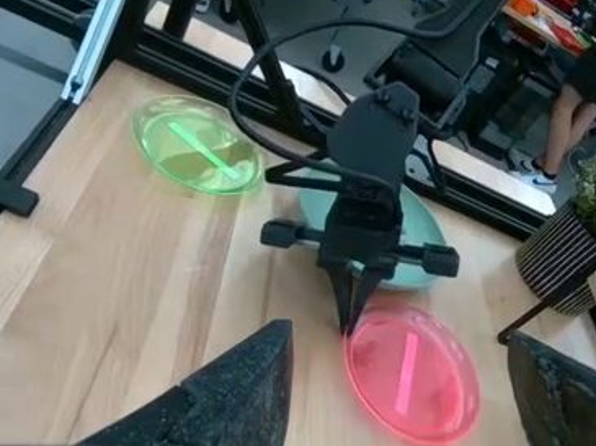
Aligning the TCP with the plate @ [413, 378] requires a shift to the right.
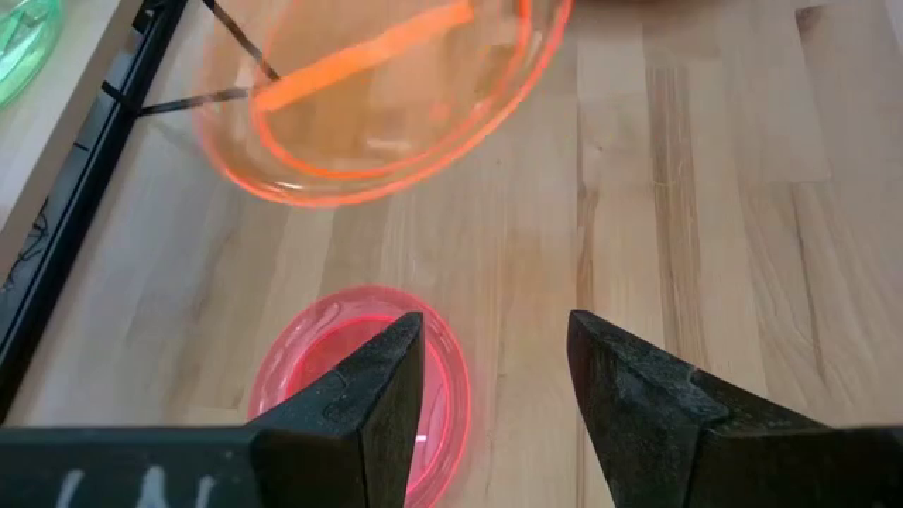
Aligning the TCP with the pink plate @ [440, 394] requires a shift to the left.
